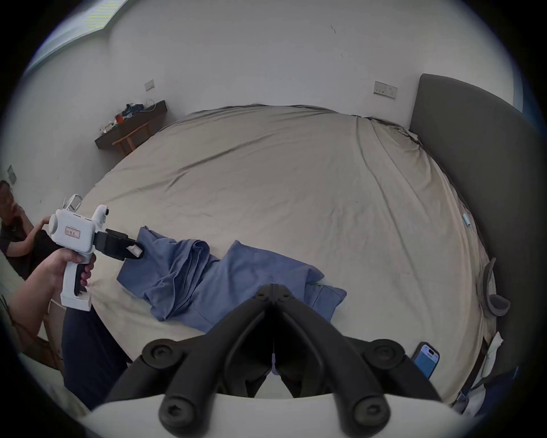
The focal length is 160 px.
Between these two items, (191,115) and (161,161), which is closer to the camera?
(161,161)

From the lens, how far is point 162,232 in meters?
0.35

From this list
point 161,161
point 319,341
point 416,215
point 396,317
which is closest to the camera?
point 319,341

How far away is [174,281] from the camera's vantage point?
0.22 metres

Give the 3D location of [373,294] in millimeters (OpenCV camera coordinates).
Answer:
(180, 134, 236)

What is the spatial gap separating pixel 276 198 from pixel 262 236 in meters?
0.11

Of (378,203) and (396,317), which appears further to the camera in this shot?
(378,203)

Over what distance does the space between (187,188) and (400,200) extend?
2.088 feet

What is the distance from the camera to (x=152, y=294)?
205 mm

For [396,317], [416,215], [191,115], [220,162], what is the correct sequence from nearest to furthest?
[396,317], [416,215], [220,162], [191,115]

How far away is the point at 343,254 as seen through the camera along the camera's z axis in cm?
29.1

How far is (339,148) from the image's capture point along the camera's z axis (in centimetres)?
55.7

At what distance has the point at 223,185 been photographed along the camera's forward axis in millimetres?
444

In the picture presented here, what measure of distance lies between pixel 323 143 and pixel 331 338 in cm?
66.2

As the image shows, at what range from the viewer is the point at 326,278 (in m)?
0.27

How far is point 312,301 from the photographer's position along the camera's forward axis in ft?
0.77

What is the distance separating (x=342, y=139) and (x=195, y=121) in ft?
3.41

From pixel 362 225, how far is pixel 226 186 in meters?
0.37

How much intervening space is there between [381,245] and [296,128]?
0.65 m

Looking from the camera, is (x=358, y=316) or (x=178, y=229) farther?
(x=178, y=229)

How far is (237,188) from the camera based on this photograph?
43.2 cm

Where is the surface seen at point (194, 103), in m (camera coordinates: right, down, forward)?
(-0.757, -1.109, 1.169)

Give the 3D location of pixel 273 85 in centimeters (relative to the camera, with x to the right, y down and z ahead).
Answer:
(-0.1, -100.6, 95.4)
